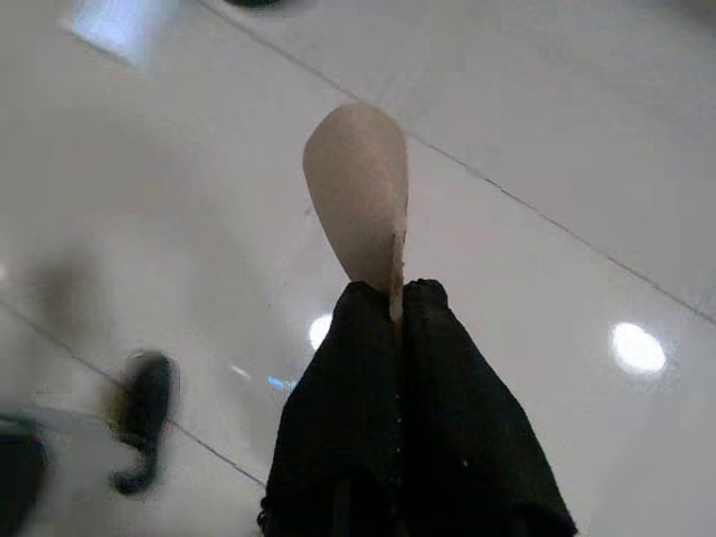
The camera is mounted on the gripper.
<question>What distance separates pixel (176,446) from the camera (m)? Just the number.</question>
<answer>0.579</answer>
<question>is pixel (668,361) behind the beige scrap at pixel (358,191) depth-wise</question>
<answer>Yes</answer>
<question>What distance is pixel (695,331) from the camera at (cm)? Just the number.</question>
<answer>67.9</answer>
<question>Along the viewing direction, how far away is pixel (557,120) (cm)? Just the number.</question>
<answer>77.3</answer>
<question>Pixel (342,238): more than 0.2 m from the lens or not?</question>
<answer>No</answer>
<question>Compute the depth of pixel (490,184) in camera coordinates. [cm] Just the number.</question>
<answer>71.7</answer>
